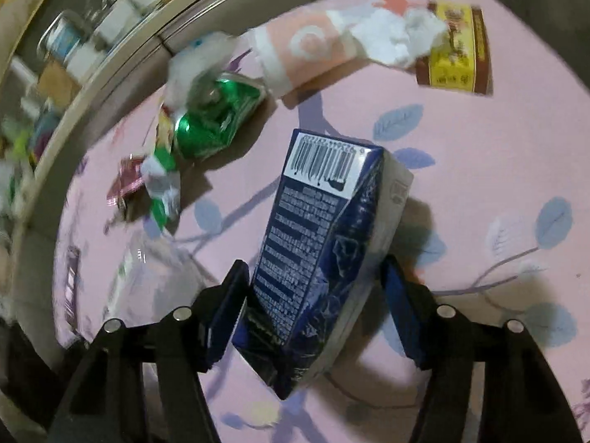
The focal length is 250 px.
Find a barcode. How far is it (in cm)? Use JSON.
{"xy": [320, 159], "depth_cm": 9.7}
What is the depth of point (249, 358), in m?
0.105
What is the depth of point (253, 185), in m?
0.212
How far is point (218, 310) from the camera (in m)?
0.081
